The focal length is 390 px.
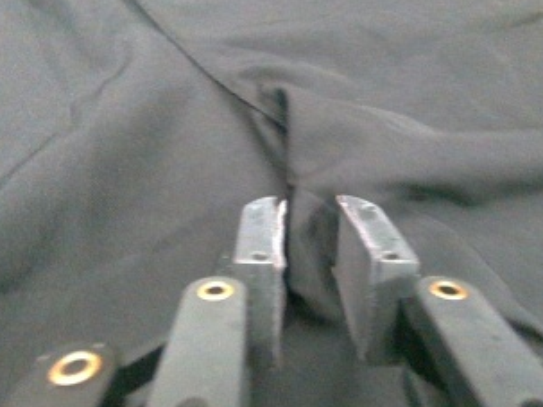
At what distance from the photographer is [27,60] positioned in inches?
5.95

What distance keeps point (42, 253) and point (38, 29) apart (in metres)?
0.114

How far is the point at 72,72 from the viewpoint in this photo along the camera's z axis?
0.152 meters

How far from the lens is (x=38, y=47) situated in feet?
0.510

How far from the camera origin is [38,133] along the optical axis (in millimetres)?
111

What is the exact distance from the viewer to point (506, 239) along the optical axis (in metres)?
0.126

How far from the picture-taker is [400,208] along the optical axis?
12.2 centimetres

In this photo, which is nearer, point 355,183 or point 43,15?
point 355,183

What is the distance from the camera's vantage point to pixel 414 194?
126mm

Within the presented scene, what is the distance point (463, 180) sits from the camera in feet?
0.422

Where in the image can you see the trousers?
(301, 173)

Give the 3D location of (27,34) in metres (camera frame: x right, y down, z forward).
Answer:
(-0.100, -0.069, 0.158)

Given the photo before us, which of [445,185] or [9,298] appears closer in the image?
[9,298]

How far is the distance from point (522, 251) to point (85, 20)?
0.189m

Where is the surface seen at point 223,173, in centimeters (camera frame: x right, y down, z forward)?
(-1.4, -0.9, 11.6)

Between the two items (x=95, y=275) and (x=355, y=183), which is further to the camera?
(x=355, y=183)
